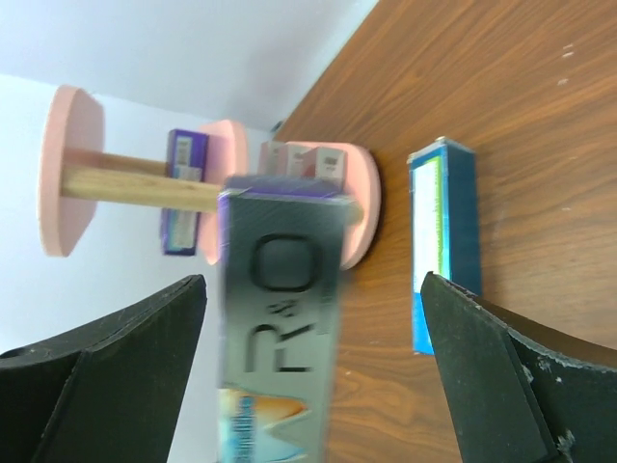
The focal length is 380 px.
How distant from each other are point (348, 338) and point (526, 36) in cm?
39.9

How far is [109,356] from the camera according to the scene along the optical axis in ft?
0.274

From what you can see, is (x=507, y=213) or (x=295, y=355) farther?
(x=507, y=213)

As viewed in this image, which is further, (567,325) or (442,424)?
(442,424)

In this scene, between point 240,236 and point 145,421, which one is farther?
point 240,236

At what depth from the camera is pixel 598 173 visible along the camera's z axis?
10.12 inches

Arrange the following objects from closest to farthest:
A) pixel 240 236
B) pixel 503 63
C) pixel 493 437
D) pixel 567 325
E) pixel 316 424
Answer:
pixel 493 437 < pixel 240 236 < pixel 316 424 < pixel 567 325 < pixel 503 63

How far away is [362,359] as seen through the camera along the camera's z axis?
0.493 m

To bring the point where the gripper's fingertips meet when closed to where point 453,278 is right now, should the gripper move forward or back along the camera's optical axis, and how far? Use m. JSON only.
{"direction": "forward", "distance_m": 0.173}

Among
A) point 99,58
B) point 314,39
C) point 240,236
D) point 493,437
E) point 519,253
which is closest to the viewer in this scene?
point 493,437

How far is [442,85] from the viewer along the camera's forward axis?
401mm

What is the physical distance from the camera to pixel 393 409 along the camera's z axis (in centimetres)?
43.1

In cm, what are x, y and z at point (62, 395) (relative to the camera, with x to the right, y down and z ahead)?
(-4.6, 2.9, 6.8)

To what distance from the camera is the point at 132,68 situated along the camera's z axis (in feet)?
2.320

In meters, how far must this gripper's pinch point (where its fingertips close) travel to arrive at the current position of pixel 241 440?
0.078

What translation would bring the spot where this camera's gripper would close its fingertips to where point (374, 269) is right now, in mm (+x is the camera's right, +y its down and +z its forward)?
(76, 23, 338)

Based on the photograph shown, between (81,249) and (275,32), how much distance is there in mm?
533

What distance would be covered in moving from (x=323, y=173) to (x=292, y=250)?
380 millimetres

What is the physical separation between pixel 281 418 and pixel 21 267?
72.1cm

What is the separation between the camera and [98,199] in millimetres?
350

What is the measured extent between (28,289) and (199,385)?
35.5 cm

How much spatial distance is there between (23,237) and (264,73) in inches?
21.10

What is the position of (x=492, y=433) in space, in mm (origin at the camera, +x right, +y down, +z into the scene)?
(43, 48, 91)

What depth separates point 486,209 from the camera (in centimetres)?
33.8

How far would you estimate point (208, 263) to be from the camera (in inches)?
32.23

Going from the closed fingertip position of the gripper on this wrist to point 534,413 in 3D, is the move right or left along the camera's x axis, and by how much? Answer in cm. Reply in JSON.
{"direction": "right", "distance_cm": 4.4}

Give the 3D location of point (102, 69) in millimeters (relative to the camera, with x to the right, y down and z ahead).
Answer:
(-404, -317, 709)
